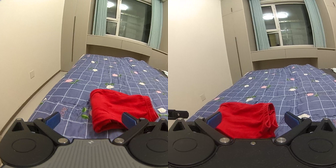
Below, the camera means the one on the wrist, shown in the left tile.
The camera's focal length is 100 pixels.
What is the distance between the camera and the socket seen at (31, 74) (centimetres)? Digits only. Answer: 120
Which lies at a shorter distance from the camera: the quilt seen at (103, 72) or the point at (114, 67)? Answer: quilt seen at (103, 72)
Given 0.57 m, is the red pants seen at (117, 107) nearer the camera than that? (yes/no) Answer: yes
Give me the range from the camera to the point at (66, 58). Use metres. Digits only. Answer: 2.00
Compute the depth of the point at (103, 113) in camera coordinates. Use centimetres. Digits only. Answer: 26
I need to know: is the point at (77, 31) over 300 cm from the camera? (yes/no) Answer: no
